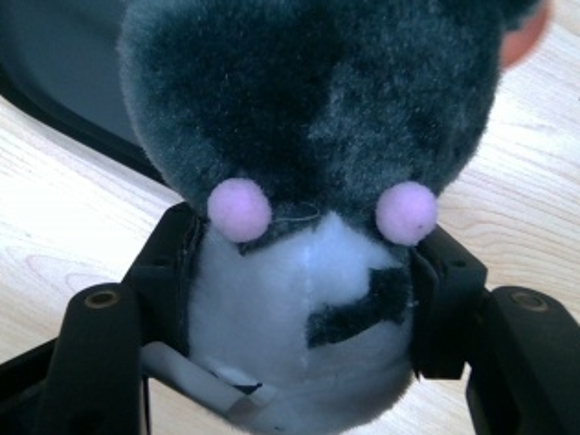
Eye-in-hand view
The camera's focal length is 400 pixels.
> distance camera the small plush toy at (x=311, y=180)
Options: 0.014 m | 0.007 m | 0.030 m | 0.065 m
0.065 m
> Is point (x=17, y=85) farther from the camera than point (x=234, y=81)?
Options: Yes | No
Yes
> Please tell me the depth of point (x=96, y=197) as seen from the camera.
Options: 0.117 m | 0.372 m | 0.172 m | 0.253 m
0.253 m
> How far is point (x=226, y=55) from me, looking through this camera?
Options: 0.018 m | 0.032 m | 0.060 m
0.060 m
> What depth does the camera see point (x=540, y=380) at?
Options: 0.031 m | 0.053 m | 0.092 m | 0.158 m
0.053 m
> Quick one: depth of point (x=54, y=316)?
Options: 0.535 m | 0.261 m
0.261 m
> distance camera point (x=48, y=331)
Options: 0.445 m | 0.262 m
0.262 m
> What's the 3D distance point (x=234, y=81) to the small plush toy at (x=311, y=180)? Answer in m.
0.020 m
